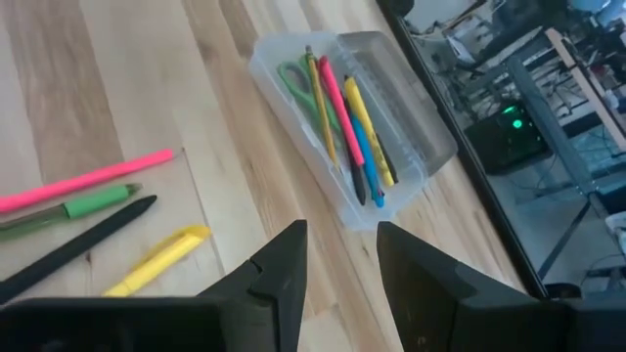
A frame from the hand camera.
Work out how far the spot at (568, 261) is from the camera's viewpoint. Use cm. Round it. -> Somewhere near 295 cm.
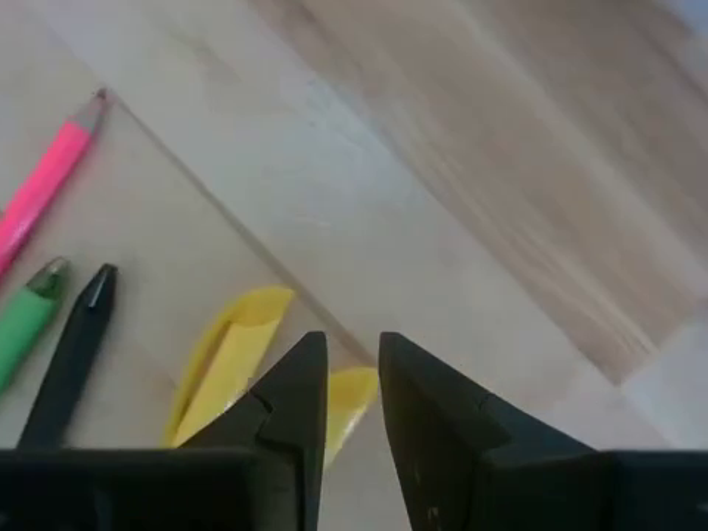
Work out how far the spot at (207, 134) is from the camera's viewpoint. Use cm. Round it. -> Somewhere near 13 cm.
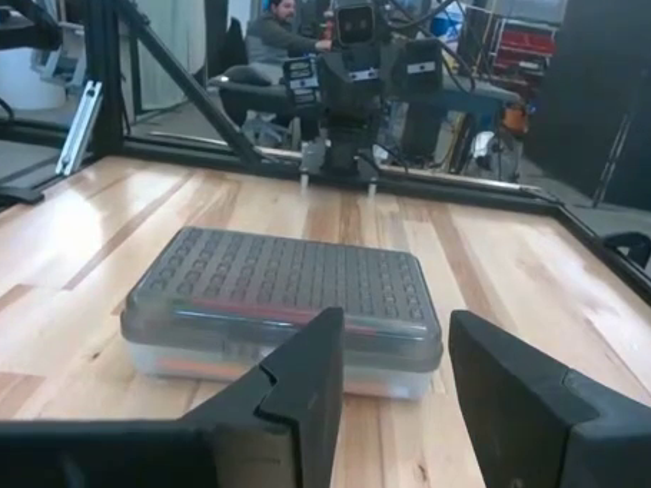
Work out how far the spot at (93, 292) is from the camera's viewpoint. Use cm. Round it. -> Somewhere near 40 cm.
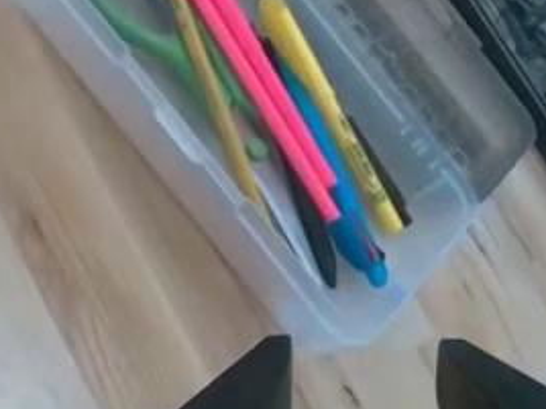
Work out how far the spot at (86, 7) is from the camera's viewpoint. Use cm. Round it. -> Somewhere near 26 cm.
